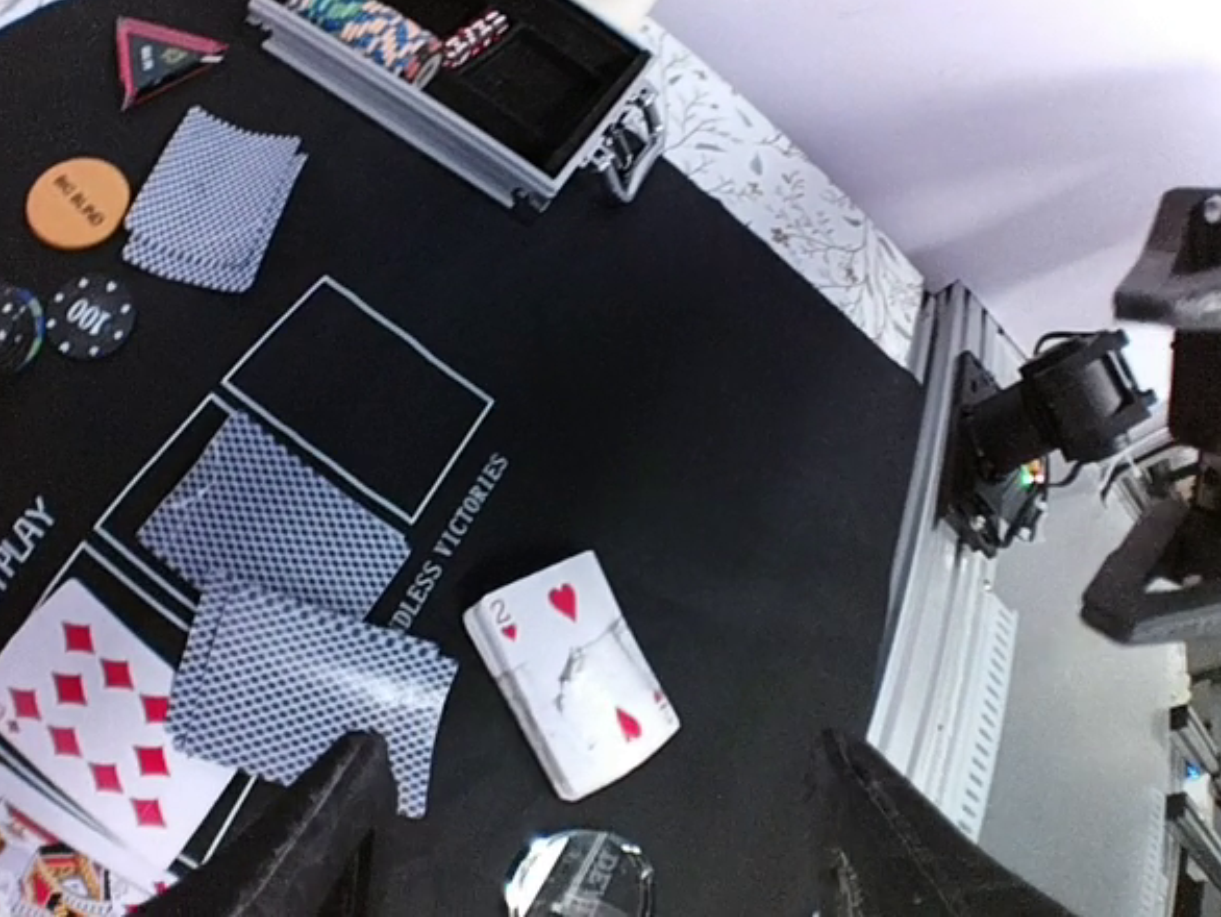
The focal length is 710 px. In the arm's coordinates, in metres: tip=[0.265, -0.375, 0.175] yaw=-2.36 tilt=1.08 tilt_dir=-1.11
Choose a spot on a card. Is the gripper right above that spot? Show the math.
Card: at (73, 692)
Where the gripper would land: (361, 771)
Offset right in the image ≈ -0.103 m
Offset up in the image ≈ 0.007 m
Image right, in the arm's axes = (cos(yaw), sin(yaw)) = (cos(-2.36), sin(-2.36)) = (-0.710, -0.704)
Image up, in the arm's axes = (-sin(yaw), cos(yaw)) = (0.704, -0.710)
Move = offset right × image right + offset up × image up = -0.103 × (-0.710, -0.704) + 0.007 × (0.704, -0.710) = (0.078, 0.068) m
New position = tip + move = (0.265, -0.375) + (0.078, 0.068) = (0.343, -0.307) m
Length of the move = √(0.078² + 0.068²) = 0.103 m
Lined up (within 0.02 m)? 0.103 ≥ 0.02, so no
